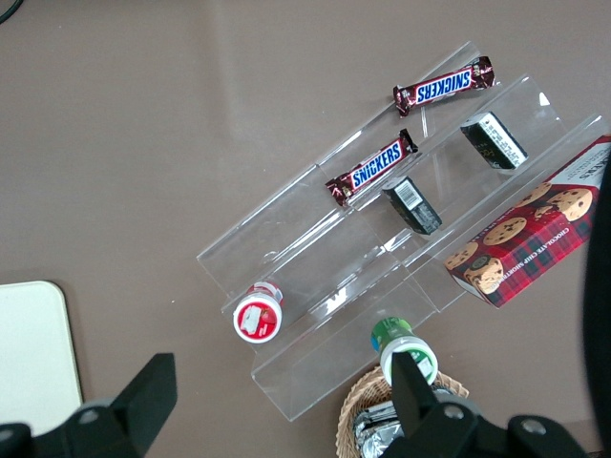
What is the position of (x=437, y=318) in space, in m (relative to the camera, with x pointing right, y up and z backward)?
(0.202, -0.147, -0.607)

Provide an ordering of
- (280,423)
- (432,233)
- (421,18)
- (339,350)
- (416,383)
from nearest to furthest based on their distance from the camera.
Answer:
(416,383), (432,233), (339,350), (421,18), (280,423)

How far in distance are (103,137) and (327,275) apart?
0.399 m

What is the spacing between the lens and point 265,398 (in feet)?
2.022

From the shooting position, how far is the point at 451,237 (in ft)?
1.748

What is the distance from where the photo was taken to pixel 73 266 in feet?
1.933

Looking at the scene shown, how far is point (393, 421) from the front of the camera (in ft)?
1.817

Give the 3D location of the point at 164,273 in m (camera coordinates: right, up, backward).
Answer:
(-0.229, -0.074, -0.592)

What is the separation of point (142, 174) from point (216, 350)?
299 mm

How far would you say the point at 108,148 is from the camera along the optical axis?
0.574 m

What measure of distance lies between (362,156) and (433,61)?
6.98 inches

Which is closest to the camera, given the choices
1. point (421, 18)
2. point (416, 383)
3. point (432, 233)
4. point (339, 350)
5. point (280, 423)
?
point (416, 383)

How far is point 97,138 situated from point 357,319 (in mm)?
464

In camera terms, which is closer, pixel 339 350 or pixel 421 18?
pixel 339 350

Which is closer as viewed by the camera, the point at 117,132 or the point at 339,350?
the point at 339,350

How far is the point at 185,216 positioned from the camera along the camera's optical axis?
585mm

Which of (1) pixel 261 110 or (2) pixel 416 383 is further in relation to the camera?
(1) pixel 261 110

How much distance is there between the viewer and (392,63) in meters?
0.571

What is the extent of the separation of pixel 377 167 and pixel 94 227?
1.429 ft

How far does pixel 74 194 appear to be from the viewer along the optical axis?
1.900 feet

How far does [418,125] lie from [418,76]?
0.073 metres

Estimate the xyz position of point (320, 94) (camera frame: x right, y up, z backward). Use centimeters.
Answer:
(1.3, 19.9, -57.4)

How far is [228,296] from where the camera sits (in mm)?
596
